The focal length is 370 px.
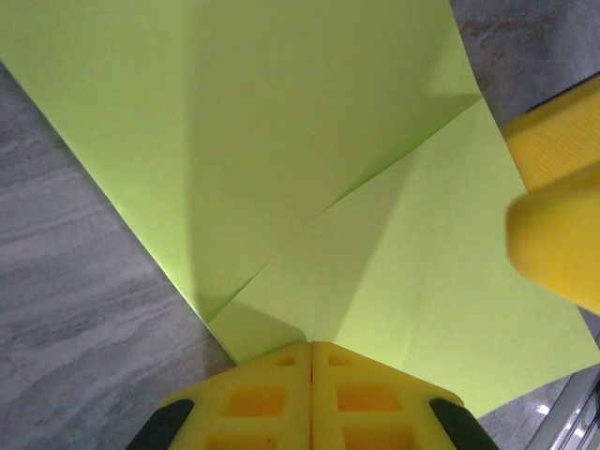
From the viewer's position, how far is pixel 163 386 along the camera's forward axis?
74mm

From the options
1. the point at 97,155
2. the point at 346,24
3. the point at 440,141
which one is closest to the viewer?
the point at 97,155

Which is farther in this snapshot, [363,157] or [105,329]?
[363,157]

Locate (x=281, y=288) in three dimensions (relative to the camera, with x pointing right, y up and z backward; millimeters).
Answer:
(-5, -14, -84)

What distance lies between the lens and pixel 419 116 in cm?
9.9

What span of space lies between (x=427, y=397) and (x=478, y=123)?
0.08 metres

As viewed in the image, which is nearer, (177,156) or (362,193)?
(177,156)

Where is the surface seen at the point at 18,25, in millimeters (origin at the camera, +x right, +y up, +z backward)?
(-41, 28, -52)

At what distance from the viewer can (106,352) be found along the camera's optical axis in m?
0.07

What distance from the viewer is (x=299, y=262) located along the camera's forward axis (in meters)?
0.09

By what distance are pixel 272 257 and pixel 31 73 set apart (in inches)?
2.06

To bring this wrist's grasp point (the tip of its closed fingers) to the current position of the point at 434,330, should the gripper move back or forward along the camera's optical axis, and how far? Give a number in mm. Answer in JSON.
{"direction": "forward", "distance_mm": 24}

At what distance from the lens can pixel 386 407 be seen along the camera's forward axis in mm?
71

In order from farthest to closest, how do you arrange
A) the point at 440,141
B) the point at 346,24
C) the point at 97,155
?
the point at 440,141, the point at 346,24, the point at 97,155

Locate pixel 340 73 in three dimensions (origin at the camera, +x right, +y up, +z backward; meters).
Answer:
(0.008, 0.035, -0.083)

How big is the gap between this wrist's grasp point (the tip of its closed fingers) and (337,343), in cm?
0.9

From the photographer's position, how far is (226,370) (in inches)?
3.21

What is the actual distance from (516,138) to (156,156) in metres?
0.10

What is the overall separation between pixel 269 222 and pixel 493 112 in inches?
3.51

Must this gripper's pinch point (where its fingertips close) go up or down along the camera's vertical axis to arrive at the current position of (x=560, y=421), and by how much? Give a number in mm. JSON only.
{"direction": "down", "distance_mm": 81}

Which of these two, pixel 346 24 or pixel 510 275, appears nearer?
pixel 346 24

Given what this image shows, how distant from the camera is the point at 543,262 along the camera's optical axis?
0.219 ft

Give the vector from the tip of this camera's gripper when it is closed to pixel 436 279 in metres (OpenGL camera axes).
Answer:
(0.039, 0.018, -0.021)

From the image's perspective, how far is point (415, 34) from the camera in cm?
9.4

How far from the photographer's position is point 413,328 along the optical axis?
4.40 inches

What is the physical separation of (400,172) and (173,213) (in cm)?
5.9

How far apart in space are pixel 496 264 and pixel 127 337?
11.0 cm
